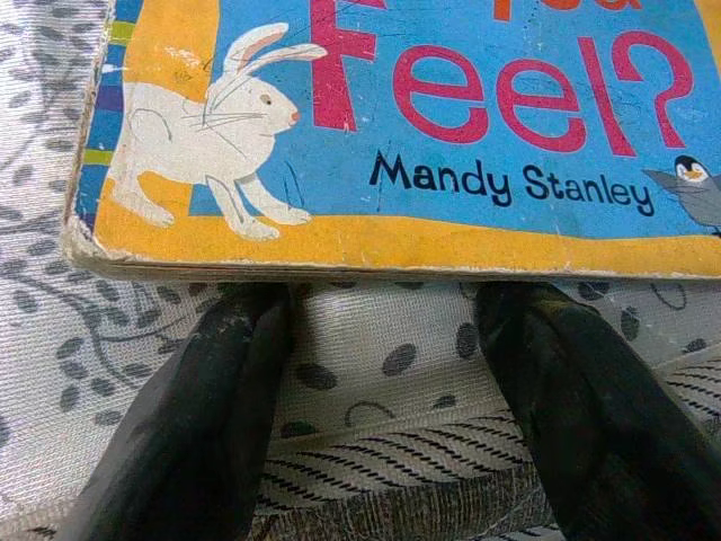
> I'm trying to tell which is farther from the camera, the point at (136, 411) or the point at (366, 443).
The point at (366, 443)
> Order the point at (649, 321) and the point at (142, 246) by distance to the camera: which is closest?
The point at (142, 246)
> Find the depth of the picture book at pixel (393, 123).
9.3 centimetres
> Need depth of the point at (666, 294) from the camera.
10.0 centimetres
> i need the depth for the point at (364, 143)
9.0 centimetres
